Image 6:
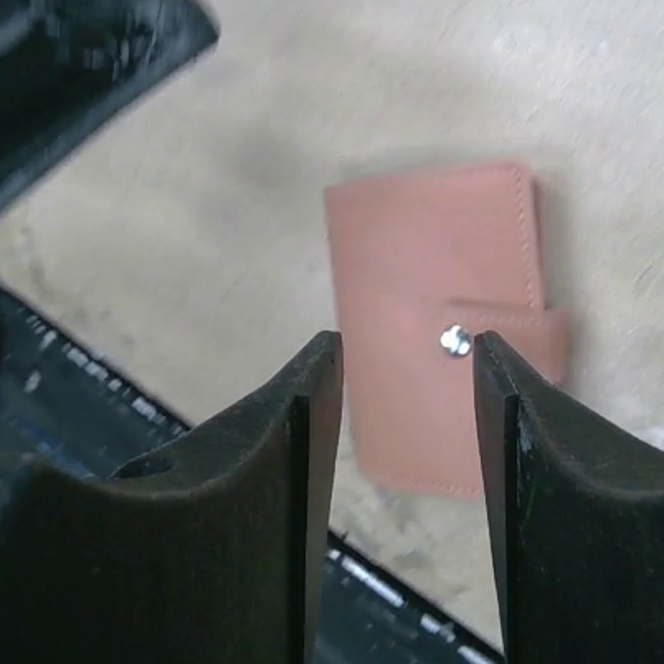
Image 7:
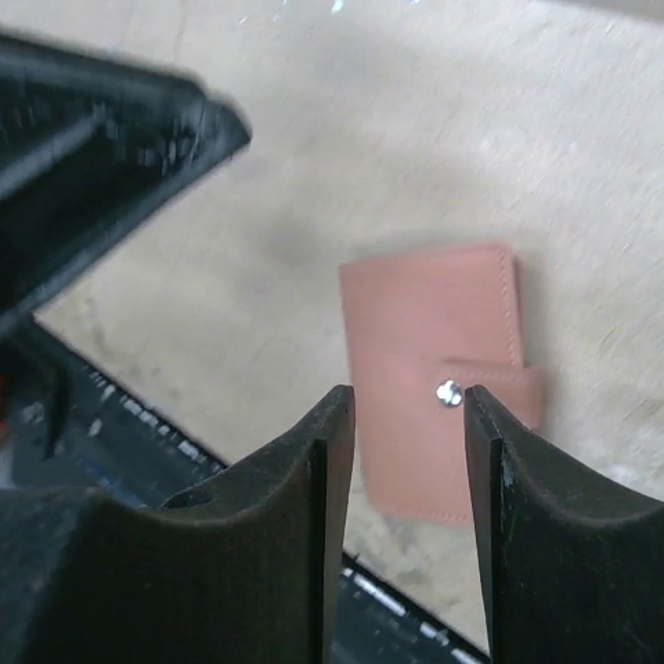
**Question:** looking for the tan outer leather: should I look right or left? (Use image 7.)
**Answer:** Right

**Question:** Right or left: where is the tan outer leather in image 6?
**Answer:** Right

